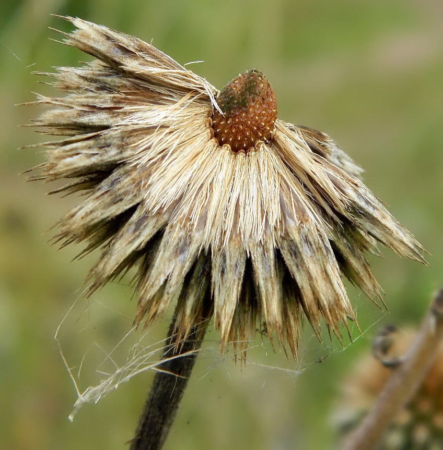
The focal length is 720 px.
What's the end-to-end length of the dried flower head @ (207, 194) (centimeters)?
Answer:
4
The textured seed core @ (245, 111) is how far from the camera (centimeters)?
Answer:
7
